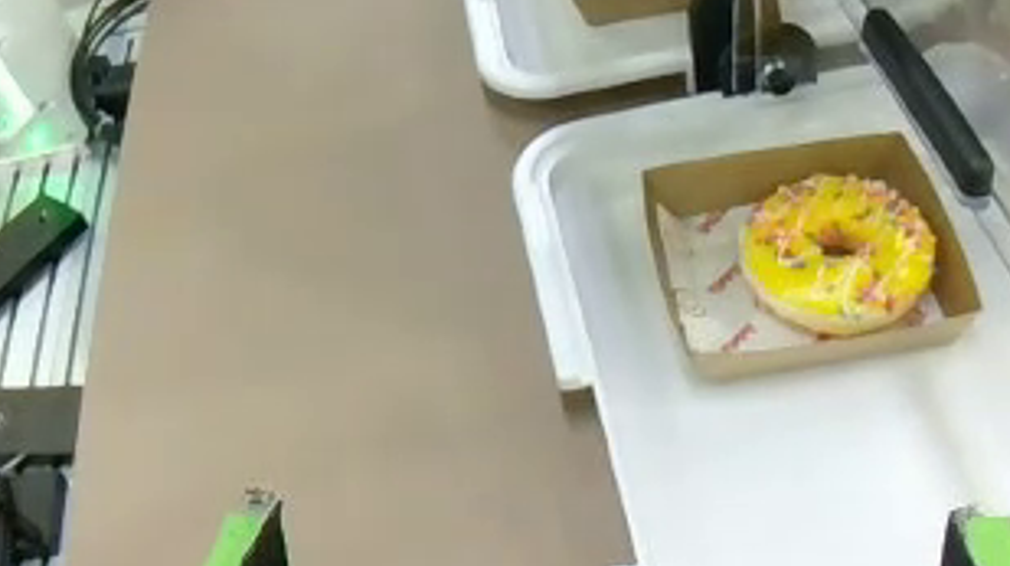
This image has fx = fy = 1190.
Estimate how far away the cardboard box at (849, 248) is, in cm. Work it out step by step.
True size ~ 14.8 cm
Opposite edges: (662, 278), (956, 231)
Apparent size = sqrt((956 - 662)**2 + (278 - 231)**2) = 298 px
Depth = focal length * true size / apparent size = 1190 * 14.8 / 298 = 59.1 cm
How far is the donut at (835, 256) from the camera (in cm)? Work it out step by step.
True size ~ 9.4 cm
Opposite edges: (740, 256), (933, 256)
Apparent size = 933 - 740 = 193 px
Depth = focal length * true size / apparent size = 1190 * 9.4 / 193 = 58.0 cm
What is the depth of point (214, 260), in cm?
66.5
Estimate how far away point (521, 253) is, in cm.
63.9
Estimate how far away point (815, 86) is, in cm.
66.1
